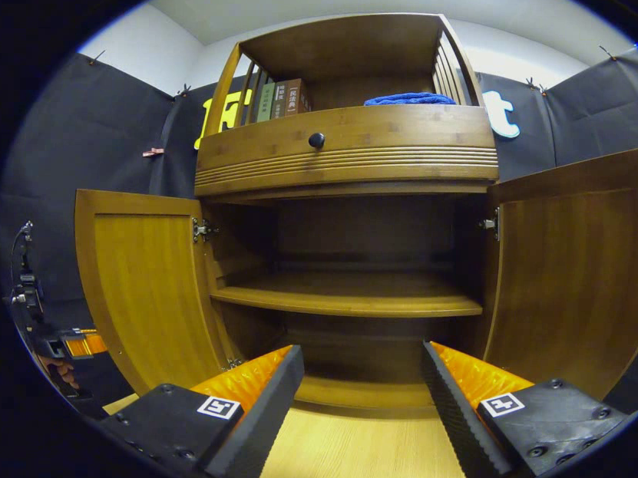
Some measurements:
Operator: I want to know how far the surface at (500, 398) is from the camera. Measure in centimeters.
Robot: It's 5.2 cm away.
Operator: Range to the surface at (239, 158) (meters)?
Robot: Approximately 0.408 m.
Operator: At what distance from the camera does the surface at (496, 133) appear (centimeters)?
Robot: Looks like 72.0 cm.
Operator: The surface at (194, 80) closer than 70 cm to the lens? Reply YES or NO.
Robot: NO
